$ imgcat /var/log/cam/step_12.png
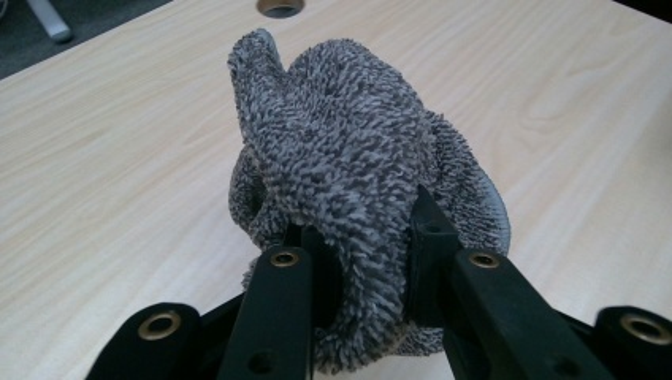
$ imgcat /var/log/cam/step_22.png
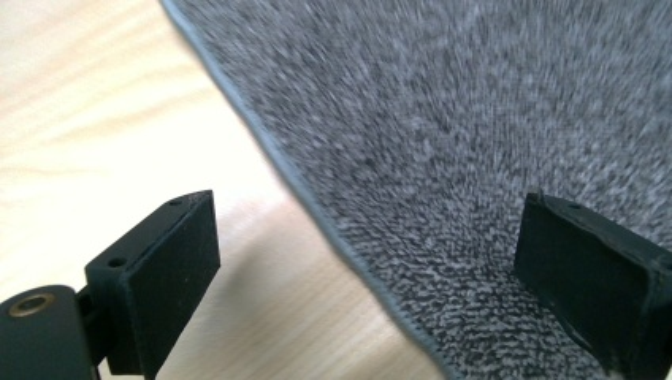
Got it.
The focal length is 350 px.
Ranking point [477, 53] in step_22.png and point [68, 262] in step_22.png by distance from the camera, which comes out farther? Point [477, 53] in step_22.png.
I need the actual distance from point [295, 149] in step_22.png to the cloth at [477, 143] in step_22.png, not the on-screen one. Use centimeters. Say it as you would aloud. Six centimetres.
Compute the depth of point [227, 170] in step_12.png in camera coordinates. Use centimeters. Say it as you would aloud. Twenty-five centimetres.
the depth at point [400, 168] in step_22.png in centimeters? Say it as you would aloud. Twelve centimetres.
